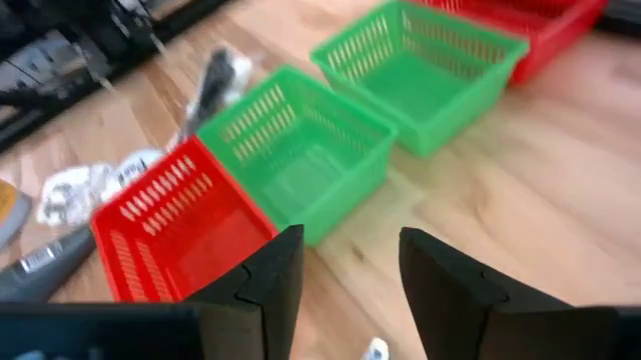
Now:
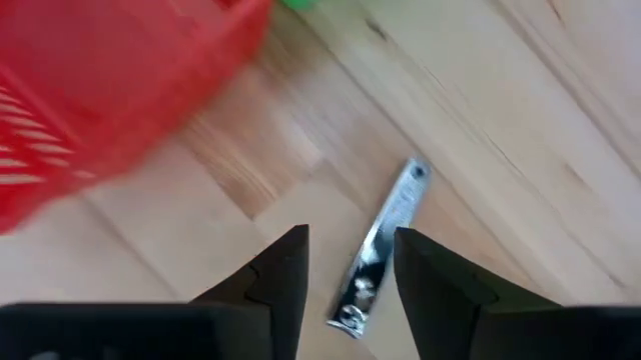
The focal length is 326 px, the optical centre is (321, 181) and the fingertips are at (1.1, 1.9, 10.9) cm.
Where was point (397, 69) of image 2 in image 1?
[370, 279]
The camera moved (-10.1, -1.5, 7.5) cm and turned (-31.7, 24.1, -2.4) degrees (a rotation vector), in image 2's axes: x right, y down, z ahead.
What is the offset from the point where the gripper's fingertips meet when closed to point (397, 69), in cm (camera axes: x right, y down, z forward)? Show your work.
Same point in image 1: (370, 279)
Lens distortion: small
Corrected for the turn = (370, 279) rotated by (31.7, -24.1, 2.4) degrees = (226, 90)
Shift in x = 226 - 397 = -171 px
Pixels from centre = 226 - 321 = -95 px
Depth = (focal length * move right - pixels from centre * move ahead) / shift = (326 * (-10.1) - (-95) * 7.5) / (-171) = (-3292.6 - (-712.5)) / (-171) = -2580.1 / (-171) = 15.1 cm
Right of the camera = (x - centre x) * depth / focal length = (397 - 321) * 15.1 / 326 = 3.5 cm
Down from the camera = (y - centre y) * depth / focal length = (69 - 181) * 15.1 / 326 = -5.2 cm
From the fingertips = (right, down, depth) - fingertips = (3.5, -5.2, 15.1) - (1.1, 1.9, 10.9) = (2.4, -7.1, 4.2) cm
Is that point where the fingertips would close? no
